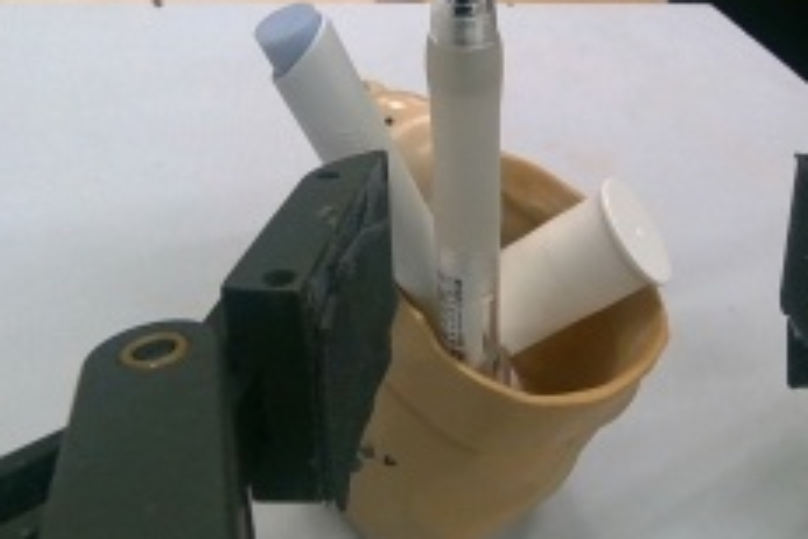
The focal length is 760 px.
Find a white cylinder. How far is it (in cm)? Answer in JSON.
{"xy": [585, 260], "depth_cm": 16.7}
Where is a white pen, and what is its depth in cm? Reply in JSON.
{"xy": [463, 131], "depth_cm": 11.9}
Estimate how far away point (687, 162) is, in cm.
38.8
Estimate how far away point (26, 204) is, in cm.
23.1
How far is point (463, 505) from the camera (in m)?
0.168
